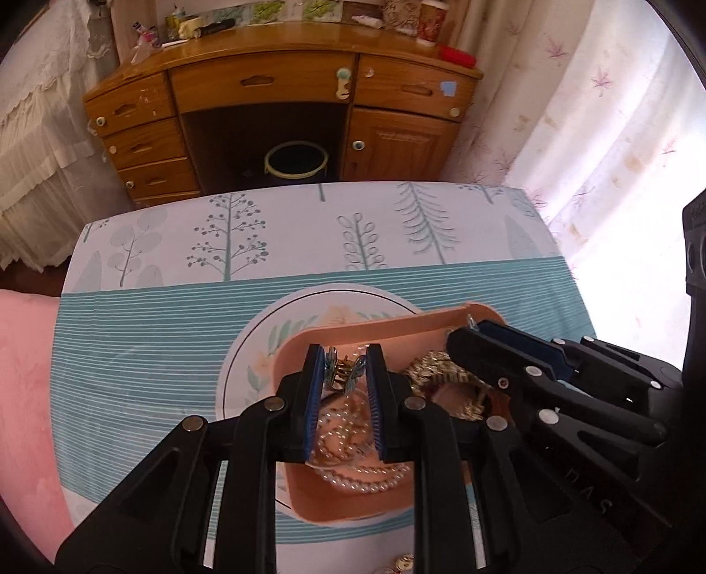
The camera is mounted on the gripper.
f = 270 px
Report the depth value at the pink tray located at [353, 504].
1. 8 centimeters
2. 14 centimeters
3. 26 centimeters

2. 14 centimeters

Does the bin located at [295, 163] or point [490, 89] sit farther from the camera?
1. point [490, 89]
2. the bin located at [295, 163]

2. the bin located at [295, 163]

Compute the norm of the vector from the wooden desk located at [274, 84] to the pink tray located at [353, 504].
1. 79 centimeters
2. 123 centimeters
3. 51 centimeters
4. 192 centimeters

1. 79 centimeters

